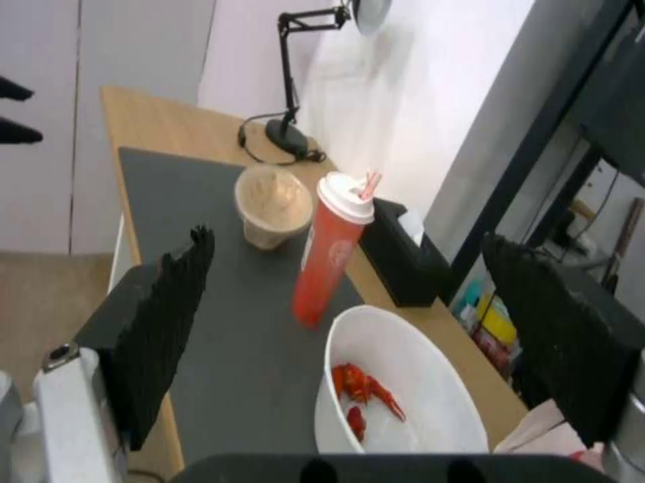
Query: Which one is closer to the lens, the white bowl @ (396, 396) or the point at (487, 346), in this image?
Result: the white bowl @ (396, 396)
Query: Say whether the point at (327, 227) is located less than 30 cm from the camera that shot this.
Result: nope
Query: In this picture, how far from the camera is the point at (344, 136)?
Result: around 115.0 cm
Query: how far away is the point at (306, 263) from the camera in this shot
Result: around 52.0 cm
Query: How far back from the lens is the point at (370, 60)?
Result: around 106.6 cm
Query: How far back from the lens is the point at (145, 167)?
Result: around 63.9 cm
